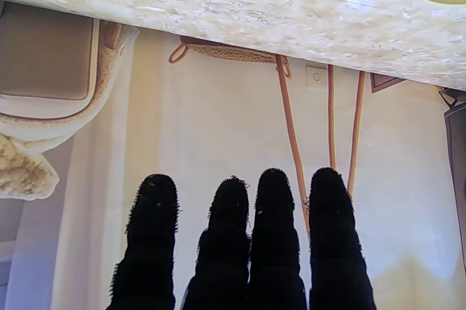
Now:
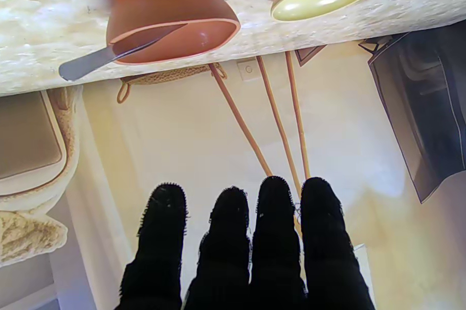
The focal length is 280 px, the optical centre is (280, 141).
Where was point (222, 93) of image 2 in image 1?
[280, 92]
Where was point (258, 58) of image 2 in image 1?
[329, 68]
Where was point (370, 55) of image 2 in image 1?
[447, 108]
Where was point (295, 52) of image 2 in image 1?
[371, 76]
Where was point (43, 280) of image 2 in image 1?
[6, 232]
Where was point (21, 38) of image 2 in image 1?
out of view
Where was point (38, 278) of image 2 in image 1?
out of view
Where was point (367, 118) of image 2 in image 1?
[428, 174]
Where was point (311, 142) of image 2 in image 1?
[361, 179]
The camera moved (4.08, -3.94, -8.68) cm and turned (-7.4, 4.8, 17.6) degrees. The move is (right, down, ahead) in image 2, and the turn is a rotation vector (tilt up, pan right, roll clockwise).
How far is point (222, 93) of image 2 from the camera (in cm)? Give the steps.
In image 1: (280, 92)
Lens distortion: small
With the camera's turn undone = (280, 92) rotated by (7.4, -4.8, -17.6) degrees = (235, 60)
Parallax in y = 60 - 93 = -33 px
Pixels from centre = 60 - 141 = -81 px
Depth = (focal length * move down - pixels from centre * move ahead) / parallax = (280 * (-3.94) - (-81) * (-8.68)) / (-33) = (-1103.2 - 703.08) / (-33) = -1806.28 / (-33) = 54.7 cm
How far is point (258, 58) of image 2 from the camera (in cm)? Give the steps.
In image 1: (329, 68)
Lens distortion: small
With the camera's turn undone = (329, 68) rotated by (7.4, -4.8, -17.6) degrees = (276, 21)
Parallax in y = 21 - 58 = -37 px
Pixels from centre = 21 - 141 = -120 px
Depth = (focal length * move down - pixels from centre * move ahead) / parallax = (280 * (-3.94) - (-120) * (-8.68)) / (-37) = (-1103.2 - 1041.6) / (-37) = -2144.8 / (-37) = 58.0 cm
